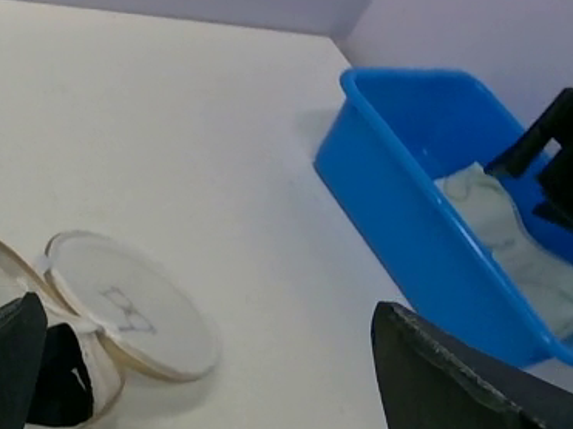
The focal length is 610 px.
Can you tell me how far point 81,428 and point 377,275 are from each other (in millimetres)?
466

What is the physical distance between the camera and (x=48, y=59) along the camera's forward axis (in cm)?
64.5

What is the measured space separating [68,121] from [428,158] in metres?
0.54

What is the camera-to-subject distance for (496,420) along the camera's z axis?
82mm

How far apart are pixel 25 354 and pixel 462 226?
0.53 m

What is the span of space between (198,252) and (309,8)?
0.54 metres

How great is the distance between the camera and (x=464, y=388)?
0.09 m

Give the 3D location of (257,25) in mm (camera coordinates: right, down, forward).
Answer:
(-46, -287, 931)

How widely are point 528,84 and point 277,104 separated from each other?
1.141ft

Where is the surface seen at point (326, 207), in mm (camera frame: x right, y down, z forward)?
(47, -8, 737)

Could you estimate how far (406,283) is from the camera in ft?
2.27

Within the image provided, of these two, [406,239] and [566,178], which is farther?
[406,239]

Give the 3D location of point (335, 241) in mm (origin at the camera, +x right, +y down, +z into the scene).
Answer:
(56, 32, 704)

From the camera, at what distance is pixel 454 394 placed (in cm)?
9.7

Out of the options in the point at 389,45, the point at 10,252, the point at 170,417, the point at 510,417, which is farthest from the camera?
the point at 389,45

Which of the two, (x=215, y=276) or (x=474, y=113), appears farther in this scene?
(x=474, y=113)

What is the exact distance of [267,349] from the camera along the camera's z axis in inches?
21.75

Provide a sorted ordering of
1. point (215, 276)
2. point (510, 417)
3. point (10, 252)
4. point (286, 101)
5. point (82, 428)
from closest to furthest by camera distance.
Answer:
point (510, 417) < point (82, 428) < point (10, 252) < point (215, 276) < point (286, 101)

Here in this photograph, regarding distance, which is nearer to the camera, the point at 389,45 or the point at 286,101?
the point at 286,101

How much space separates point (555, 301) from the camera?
791 millimetres

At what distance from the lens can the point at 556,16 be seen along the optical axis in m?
0.83

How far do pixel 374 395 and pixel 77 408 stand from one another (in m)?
0.34

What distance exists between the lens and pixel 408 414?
0.12m
